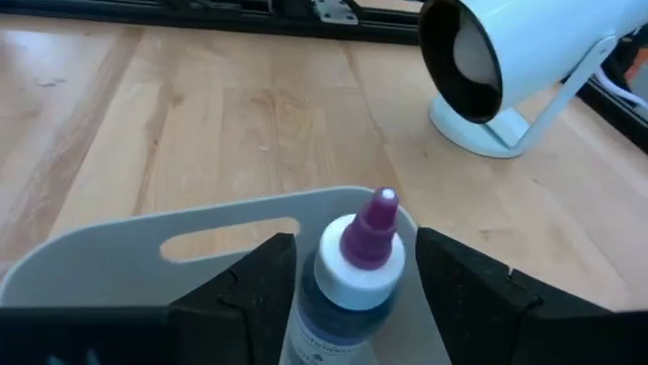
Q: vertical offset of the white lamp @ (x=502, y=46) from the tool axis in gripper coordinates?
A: Up by 65 millimetres
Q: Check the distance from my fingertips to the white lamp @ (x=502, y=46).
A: 182 millimetres
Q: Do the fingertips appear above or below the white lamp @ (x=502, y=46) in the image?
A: Below
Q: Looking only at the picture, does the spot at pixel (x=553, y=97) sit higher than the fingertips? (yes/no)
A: Yes
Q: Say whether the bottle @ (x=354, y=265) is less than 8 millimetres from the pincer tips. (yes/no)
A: No
